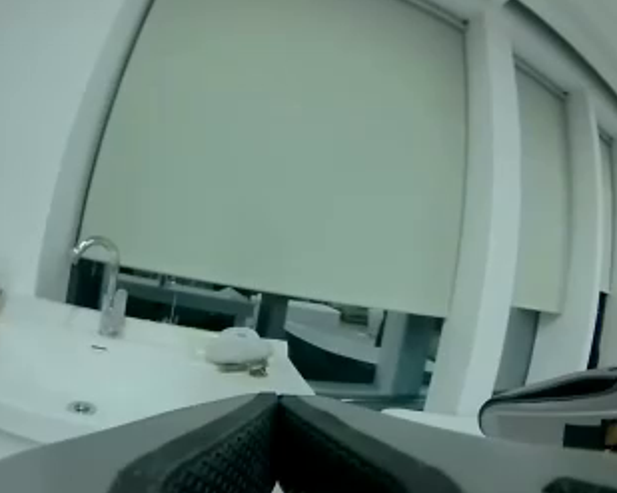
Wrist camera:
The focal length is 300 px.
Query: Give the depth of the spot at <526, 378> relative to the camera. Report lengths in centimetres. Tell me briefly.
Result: Somewhere near 178.5cm.
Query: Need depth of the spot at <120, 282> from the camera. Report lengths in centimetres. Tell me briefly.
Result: Roughly 140.0cm from the viewpoint.
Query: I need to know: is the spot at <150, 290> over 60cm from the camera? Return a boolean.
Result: True
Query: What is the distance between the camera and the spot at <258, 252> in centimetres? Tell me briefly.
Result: I'd say 106.0cm.
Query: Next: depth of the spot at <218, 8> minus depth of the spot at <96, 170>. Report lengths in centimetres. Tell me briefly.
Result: About 14.8cm further away.
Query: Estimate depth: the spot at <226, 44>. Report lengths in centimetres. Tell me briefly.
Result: Roughly 103.9cm.
